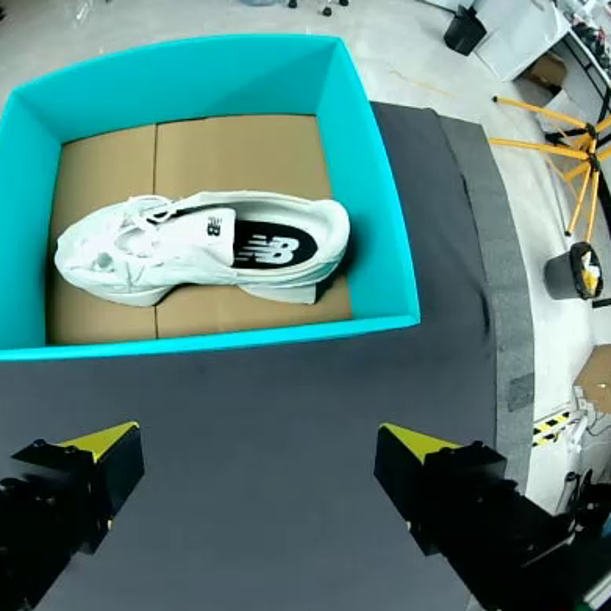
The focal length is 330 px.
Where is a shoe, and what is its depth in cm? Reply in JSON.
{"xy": [267, 244], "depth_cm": 30.4}
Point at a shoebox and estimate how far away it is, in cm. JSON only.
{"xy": [258, 111], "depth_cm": 36.8}
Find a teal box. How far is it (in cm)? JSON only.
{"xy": [244, 74], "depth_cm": 29.6}
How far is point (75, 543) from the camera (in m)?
0.05
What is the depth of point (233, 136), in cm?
36.8
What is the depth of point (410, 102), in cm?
127.6
